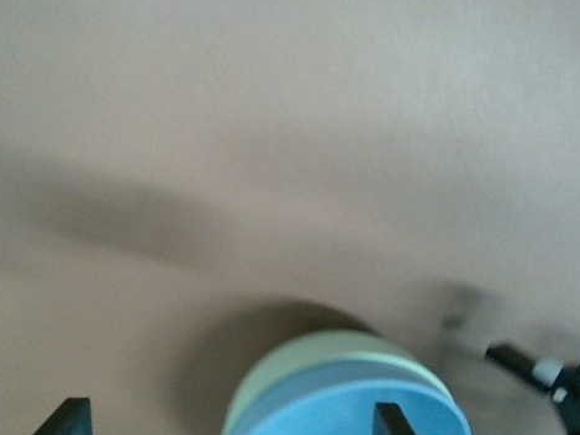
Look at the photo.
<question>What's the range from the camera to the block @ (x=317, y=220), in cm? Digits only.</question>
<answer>Not in the image.</answer>
<question>Checking: how far is the pale green bowl @ (x=278, y=377) from my camera right now, in cm? Digits only.</question>
<answer>23.0</answer>
